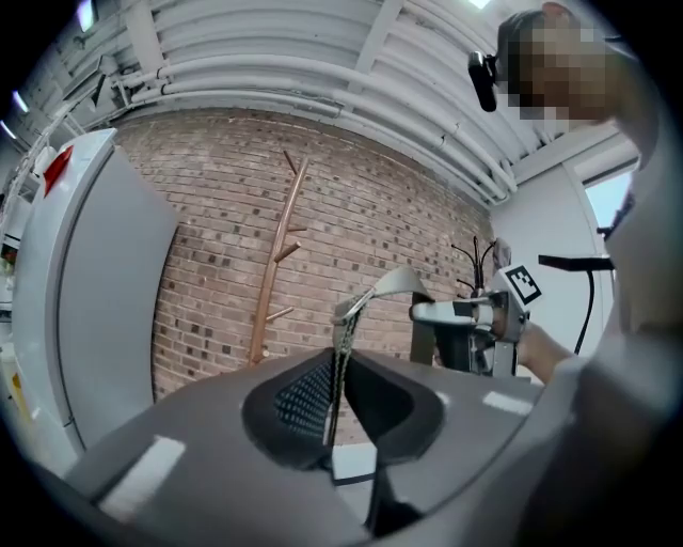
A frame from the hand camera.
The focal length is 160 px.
1. How long would a straight line from the coat rack seen at (x=271, y=267) to the surface at (x=283, y=353) be? In centimeters, please. Roughly is fine. (Use "can't see it" if it's out of view.)
49cm.
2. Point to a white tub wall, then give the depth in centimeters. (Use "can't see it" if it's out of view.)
can't see it
